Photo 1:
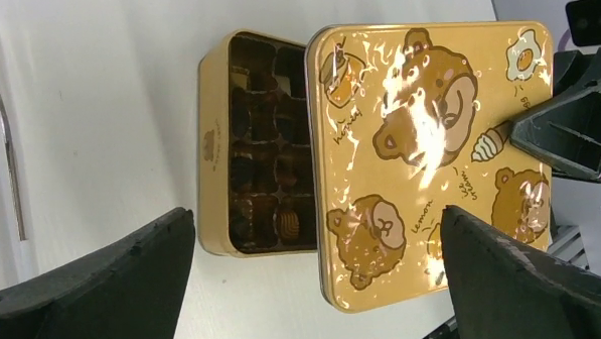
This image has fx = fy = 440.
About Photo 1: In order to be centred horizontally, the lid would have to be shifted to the left.
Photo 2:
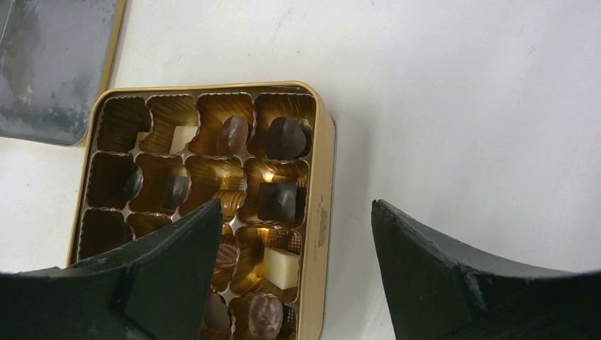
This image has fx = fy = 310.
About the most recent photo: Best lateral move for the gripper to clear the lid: right.
